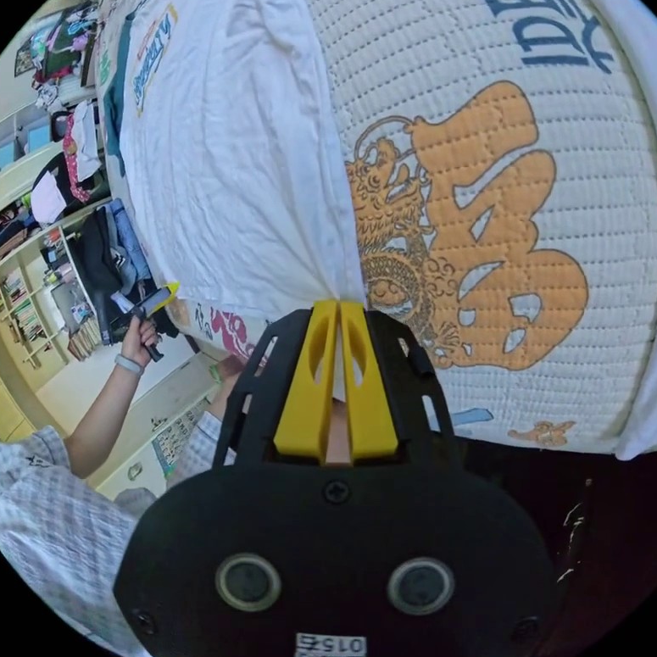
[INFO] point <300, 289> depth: 18.2cm
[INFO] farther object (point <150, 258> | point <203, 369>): Point <203, 369>
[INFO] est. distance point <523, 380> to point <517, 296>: 5.7cm
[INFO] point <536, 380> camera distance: 10.5cm
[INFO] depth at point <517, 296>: 9.0cm
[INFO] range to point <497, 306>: 9.9cm
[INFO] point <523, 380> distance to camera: 11.1cm
